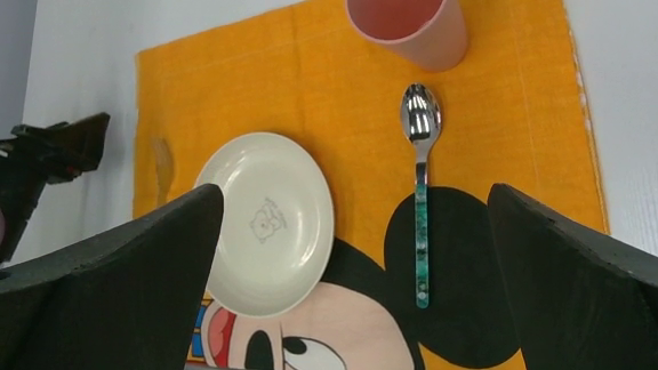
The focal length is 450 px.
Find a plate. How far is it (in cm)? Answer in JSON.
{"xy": [278, 228], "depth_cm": 50.0}
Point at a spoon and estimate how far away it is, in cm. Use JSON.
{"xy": [419, 111], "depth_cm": 43.0}
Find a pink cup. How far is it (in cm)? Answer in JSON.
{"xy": [402, 5], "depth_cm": 42.1}
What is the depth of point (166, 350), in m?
0.106
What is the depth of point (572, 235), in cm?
9.7
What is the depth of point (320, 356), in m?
0.456
